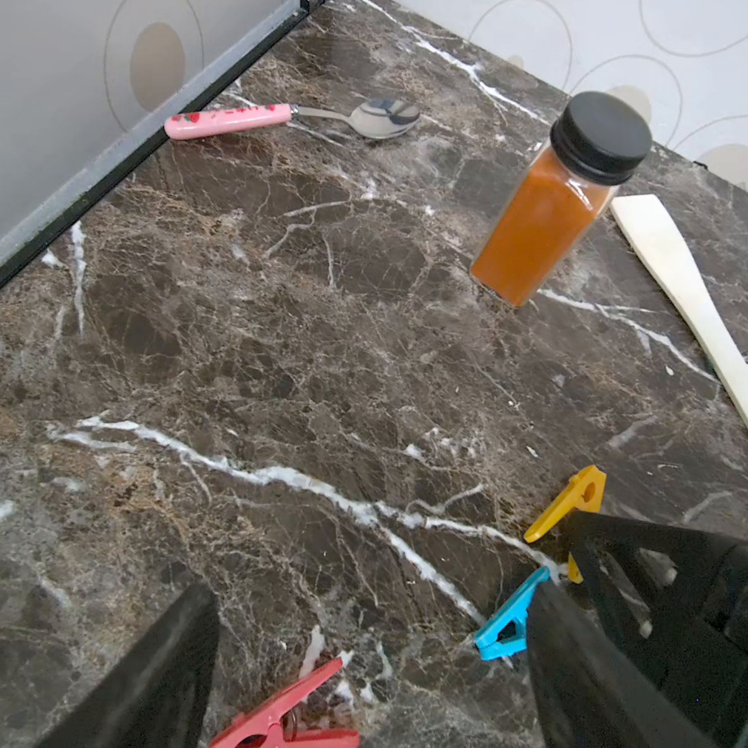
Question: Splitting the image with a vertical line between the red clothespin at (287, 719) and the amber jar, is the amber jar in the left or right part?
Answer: Right.

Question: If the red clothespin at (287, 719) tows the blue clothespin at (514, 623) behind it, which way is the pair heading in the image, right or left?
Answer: Left.

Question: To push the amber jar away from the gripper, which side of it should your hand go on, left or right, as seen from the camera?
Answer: Left.

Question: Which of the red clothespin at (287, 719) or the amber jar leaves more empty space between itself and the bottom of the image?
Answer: The amber jar.

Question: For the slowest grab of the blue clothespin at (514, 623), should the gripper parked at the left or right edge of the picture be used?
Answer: Left.

